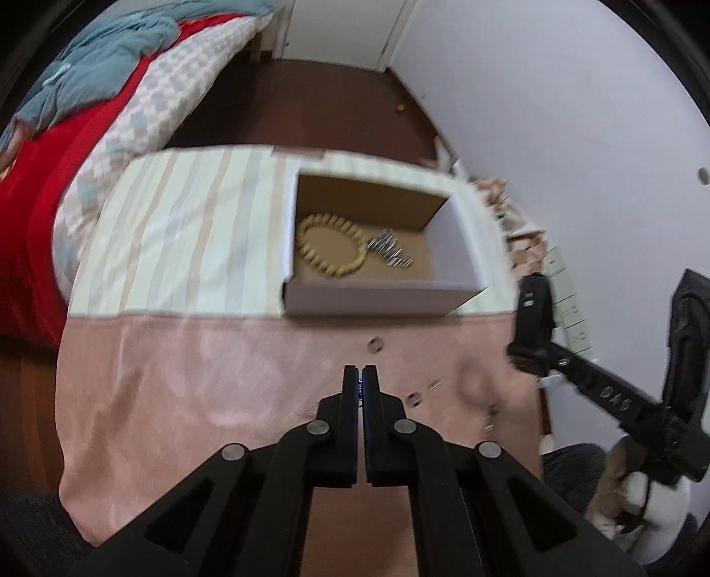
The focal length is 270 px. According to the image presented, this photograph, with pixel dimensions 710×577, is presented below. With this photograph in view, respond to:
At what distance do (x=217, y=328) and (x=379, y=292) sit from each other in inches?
5.72

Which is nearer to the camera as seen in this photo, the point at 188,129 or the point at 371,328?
the point at 371,328

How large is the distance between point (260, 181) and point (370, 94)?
5.391 feet

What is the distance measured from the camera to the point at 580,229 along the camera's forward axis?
23.81 inches

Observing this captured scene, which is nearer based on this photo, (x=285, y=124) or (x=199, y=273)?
(x=199, y=273)

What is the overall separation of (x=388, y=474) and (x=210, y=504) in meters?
0.05

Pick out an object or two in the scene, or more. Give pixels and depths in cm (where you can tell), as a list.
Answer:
- open white cardboard box [377, 298]: 22.7 cm
- yellow bead bracelet [331, 253]
- pink mat [187, 377]: 19.2 cm

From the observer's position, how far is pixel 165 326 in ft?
0.66

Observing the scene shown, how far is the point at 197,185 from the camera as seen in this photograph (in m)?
0.27

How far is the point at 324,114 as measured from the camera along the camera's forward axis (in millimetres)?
1142

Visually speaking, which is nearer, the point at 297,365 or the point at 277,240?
the point at 297,365

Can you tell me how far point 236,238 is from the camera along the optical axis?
0.840 feet

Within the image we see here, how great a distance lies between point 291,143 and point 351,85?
89.9 centimetres

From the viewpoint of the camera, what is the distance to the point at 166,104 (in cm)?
31.4

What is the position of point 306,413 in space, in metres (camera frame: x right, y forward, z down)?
(-0.043, 0.214, 0.095)

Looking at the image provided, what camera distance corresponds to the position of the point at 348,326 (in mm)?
256

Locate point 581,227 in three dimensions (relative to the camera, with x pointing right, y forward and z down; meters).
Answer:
(0.686, 0.598, -0.228)

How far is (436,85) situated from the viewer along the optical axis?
3.794 feet
